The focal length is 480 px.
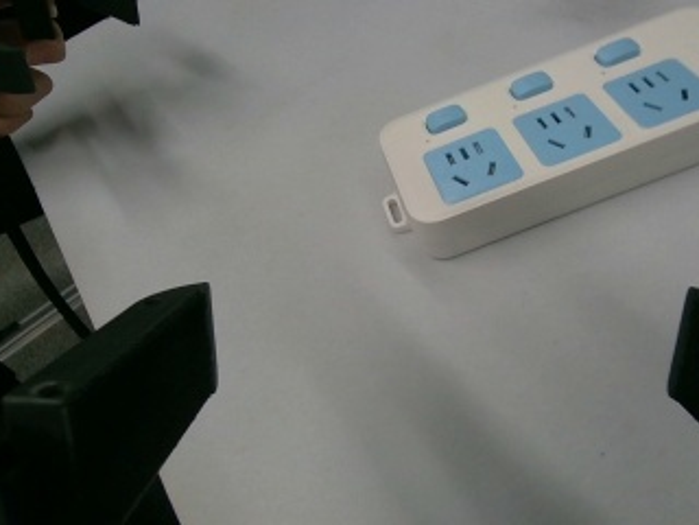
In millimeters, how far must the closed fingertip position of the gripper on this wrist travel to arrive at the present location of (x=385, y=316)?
94

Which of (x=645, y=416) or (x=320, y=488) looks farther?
(x=320, y=488)

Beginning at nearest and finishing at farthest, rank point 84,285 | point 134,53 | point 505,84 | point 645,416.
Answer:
point 645,416, point 505,84, point 84,285, point 134,53

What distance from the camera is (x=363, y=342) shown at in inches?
7.87

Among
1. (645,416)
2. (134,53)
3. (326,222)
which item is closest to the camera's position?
(645,416)

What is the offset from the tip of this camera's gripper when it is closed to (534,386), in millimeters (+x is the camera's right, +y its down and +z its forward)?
(48, 38, 55)

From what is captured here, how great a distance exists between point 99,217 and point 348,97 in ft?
0.575

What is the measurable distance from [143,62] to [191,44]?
1.84 inches

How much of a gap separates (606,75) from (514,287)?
104 mm

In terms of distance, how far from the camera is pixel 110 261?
0.287 meters

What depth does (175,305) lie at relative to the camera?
84mm

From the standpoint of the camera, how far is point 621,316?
0.552 ft

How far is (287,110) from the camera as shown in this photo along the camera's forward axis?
315 mm

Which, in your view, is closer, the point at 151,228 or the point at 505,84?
the point at 505,84

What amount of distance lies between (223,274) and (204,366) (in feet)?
0.537

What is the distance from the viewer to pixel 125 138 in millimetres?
362

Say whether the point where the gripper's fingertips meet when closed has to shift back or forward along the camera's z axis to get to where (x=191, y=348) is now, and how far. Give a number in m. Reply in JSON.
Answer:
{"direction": "back", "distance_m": 0.025}

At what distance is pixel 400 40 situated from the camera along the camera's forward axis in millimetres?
318

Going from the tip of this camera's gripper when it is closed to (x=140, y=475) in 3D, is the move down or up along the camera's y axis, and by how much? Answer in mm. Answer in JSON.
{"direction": "down", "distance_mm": 25}

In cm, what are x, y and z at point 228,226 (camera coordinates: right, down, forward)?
(-6.6, -2.0, 27.0)

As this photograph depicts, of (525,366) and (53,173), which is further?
(53,173)

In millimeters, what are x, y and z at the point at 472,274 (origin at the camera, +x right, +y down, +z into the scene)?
(53, 5, 200)

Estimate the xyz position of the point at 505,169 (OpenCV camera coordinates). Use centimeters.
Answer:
(6.4, -3.8, 18.8)

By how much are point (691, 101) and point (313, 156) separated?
0.615ft

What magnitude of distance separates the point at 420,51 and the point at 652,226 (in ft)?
0.620

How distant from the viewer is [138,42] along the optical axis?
1.498 feet

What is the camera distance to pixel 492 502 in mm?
151
